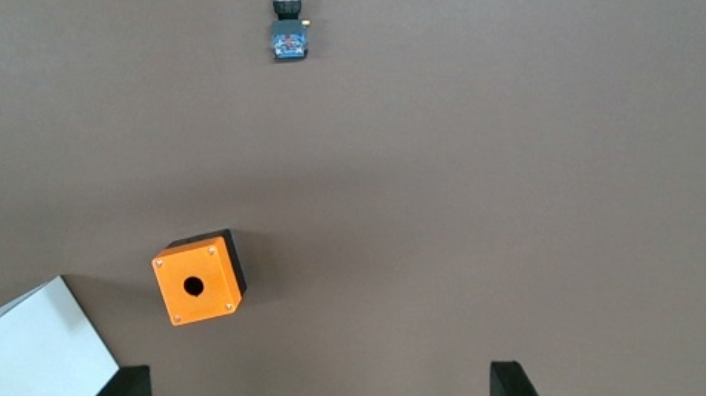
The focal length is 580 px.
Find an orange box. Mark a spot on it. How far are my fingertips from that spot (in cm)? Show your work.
Where the fingertips would meet: pixel (321, 372), depth ≈ 16.4 cm
Orange box: pixel (199, 273), depth ≈ 60.3 cm
Forward = object depth - fingertip depth = 60.3 - 16.4 = 43.9 cm
Right of the fingertips ≈ -15.8 cm
Down from the fingertips ≈ 5.6 cm
Straight-line distance = √(forward² + right² + down²) = √(43.9² + (-15.8)² + 5.6²) = 47.0 cm
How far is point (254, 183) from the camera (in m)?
0.649
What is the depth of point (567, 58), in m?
0.618
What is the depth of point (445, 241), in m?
0.655
